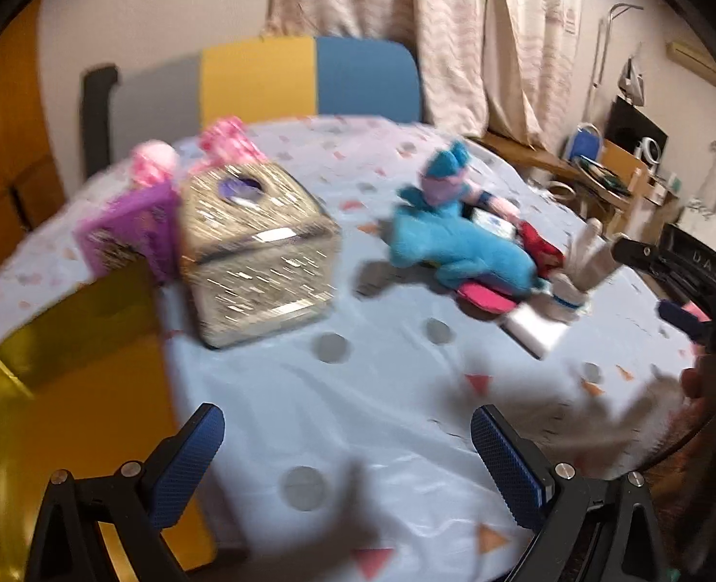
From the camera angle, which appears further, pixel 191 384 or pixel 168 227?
pixel 168 227

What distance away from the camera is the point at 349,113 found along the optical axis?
885 mm

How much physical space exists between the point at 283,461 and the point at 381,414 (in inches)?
3.14

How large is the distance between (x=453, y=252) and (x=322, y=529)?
0.26m

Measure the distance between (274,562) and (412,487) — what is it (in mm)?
104

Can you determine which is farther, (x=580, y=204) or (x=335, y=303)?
(x=580, y=204)

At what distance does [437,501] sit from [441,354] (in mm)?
130

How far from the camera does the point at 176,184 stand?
0.27 m

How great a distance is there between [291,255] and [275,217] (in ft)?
0.10

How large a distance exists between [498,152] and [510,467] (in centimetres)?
104.6

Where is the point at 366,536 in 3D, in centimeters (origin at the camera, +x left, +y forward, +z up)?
(-0.7, 13.6, -15.0)

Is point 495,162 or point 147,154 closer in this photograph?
point 147,154

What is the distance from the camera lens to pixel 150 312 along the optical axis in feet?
0.85

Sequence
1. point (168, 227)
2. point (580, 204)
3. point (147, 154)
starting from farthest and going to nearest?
point (580, 204), point (147, 154), point (168, 227)

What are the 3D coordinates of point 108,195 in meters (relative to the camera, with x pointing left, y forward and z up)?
(0.598, 0.502, 0.251)

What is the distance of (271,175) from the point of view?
0.879 ft

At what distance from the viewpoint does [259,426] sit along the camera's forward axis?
189mm

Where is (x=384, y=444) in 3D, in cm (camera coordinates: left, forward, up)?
(-1.9, 18.7, -10.6)

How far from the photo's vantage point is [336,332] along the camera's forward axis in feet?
0.87

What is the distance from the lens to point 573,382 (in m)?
0.23

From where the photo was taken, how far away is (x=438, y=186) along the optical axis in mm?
331

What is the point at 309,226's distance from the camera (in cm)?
20.9

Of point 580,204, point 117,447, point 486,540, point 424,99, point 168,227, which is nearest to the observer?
point 486,540
